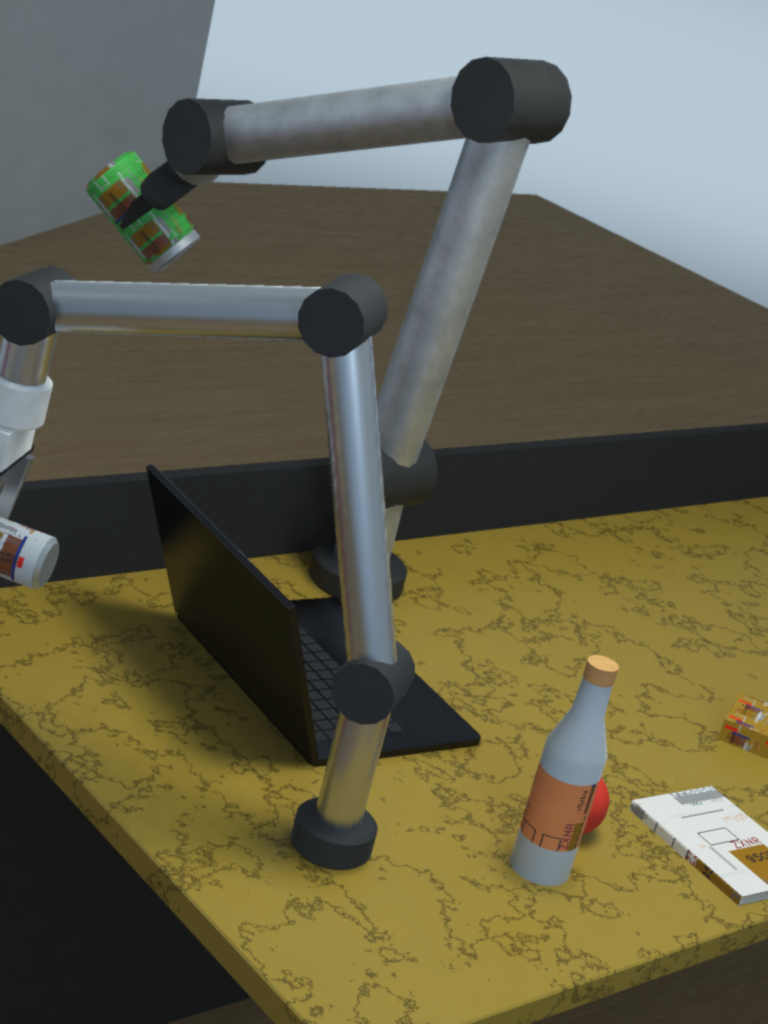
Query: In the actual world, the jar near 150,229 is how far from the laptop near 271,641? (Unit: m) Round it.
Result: 0.8 m
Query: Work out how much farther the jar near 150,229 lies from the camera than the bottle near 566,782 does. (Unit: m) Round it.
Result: 0.7 m
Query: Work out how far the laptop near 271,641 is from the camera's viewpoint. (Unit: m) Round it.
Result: 1.9 m
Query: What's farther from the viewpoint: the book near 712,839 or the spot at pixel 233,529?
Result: the spot at pixel 233,529
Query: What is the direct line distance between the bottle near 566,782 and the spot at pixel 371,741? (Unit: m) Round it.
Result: 0.2 m
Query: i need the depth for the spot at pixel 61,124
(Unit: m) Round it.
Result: 5.8 m
